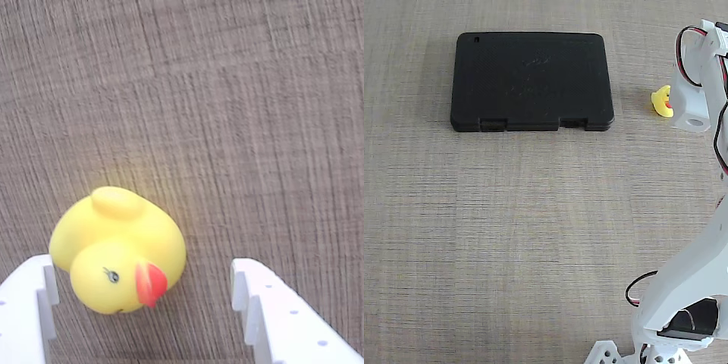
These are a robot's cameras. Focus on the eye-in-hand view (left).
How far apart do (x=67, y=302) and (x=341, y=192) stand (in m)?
0.097

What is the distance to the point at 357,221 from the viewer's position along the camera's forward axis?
10.4cm

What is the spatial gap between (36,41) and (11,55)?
0.40 inches

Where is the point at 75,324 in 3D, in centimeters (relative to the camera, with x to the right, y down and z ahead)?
(-3.9, 5.2, 13.9)

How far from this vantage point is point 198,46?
0.312 ft

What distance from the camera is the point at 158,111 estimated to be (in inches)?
4.10

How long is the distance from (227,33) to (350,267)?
0.240ft

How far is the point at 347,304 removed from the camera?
4.52 inches

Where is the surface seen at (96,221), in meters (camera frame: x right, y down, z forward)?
(-0.022, 0.010, 0.105)

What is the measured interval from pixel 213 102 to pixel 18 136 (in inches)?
2.30

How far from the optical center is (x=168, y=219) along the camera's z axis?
109 mm

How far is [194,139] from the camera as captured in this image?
10.5 centimetres

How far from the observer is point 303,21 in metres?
0.088

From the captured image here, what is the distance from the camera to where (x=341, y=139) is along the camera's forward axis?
0.096 meters

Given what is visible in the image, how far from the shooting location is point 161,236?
4.17 inches

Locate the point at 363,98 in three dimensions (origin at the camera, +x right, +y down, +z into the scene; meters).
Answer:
(0.044, -0.020, 0.092)

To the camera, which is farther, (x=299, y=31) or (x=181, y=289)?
(x=181, y=289)

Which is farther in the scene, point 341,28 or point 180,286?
point 180,286

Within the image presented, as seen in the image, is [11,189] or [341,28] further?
[11,189]

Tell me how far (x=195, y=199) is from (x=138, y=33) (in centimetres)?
4.6

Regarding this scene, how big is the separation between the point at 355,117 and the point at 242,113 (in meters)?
0.029
